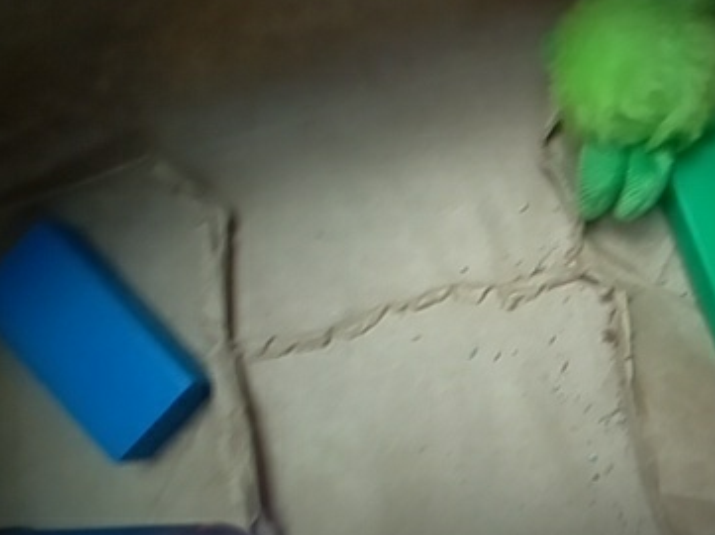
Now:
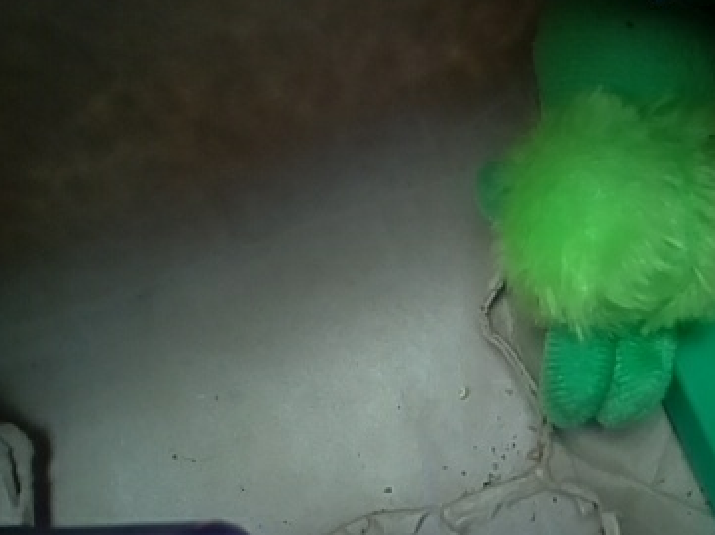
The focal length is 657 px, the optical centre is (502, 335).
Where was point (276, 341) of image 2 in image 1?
[395, 162]
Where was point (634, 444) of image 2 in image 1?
[645, 253]
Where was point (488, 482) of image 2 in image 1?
[536, 270]
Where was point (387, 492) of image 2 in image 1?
[464, 270]
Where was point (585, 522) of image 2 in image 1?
[603, 304]
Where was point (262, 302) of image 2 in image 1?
[387, 135]
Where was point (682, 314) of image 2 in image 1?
[672, 128]
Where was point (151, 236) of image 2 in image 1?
[314, 84]
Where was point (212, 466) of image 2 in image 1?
[345, 242]
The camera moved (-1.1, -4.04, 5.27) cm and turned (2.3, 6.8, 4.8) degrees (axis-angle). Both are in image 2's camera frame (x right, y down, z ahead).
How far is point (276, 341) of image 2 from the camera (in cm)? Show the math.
In image 1: (395, 162)
Lens distortion: small
Without the rotation = (395, 162) rotated by (-2.3, -6.8, -4.8) degrees = (301, 198)
Parallax in y = 198 − 341 = -143 px
Pixels from centre = 198 − 335 = -137 px
Depth = (focal length × move down − pixels from centre × move ahead) ÷ parallax = (657 × (-4.04) − (-137) × 5.27) ÷ (-143) = (-2654.28 − (-721.99)) ÷ (-143) = -1932.29 ÷ (-143) = 13.5 cm
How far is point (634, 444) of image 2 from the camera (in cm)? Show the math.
In image 1: (645, 253)
Lens distortion: small
Without the rotation = (645, 253) rotated by (-2.3, -6.8, -4.8) degrees = (559, 273)
Parallax in y = 273 − 444 = -171 px
Pixels from centre = 273 − 335 = -62 px
Depth = (focal length × move down − pixels from centre × move ahead) ÷ parallax = (657 × (-4.04) − (-62) × 5.27) ÷ (-171) = (-2654.28 − (-326.74)) ÷ (-171) = -2327.54 ÷ (-171) = 13.6 cm
